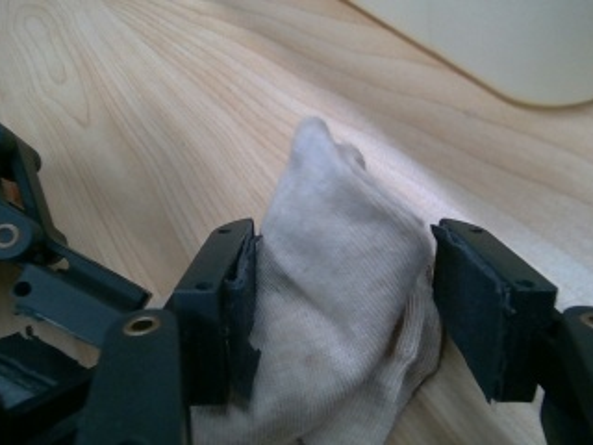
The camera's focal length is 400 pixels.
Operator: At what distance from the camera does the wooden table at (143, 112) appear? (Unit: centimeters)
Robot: Around 19.0 cm
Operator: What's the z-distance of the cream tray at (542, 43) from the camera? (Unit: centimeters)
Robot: Around 11.0 cm
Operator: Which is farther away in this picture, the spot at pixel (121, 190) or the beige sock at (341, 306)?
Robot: The spot at pixel (121, 190)
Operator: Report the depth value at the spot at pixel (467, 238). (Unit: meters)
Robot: Around 0.080 m
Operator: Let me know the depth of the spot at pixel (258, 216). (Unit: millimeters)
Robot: Around 140 mm
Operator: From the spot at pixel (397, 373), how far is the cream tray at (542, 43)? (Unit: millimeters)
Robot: Around 99 mm
